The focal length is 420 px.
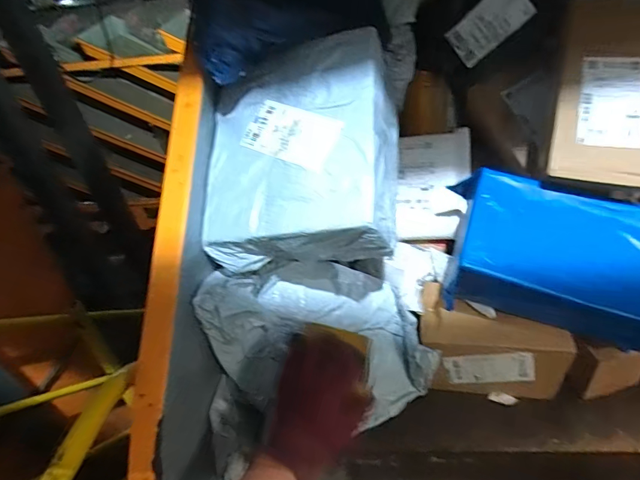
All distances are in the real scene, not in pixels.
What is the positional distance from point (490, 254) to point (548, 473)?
0.302 m

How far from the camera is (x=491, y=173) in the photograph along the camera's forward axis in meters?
0.591

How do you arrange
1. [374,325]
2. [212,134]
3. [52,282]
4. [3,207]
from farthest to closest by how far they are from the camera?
1. [52,282]
2. [3,207]
3. [374,325]
4. [212,134]

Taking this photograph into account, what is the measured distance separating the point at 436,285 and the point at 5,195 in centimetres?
148.0

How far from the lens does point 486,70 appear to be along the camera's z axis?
27.21 inches

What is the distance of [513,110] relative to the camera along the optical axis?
0.687m

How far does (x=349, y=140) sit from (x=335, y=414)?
0.310 meters

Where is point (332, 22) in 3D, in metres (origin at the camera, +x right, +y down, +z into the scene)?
(0.022, -0.353, 0.686)

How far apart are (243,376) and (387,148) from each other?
14.15 inches

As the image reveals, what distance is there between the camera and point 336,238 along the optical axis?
50.9cm

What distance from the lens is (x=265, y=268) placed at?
2.010ft

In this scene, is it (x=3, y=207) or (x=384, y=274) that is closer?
(x=384, y=274)

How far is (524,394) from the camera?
0.637m

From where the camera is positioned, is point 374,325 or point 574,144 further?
point 374,325

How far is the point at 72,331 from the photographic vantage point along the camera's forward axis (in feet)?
4.684

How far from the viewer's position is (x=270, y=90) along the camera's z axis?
57.8 centimetres

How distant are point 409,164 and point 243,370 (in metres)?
0.435

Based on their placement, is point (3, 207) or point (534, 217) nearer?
point (534, 217)

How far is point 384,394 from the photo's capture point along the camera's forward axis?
2.168 ft

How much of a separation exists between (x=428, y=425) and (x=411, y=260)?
26.7 cm

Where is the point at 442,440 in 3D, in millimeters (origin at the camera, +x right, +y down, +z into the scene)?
(197, 321, 666)

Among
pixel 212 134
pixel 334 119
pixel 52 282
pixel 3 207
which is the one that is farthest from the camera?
pixel 52 282

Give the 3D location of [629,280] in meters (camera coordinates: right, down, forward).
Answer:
(0.384, 0.050, 0.502)
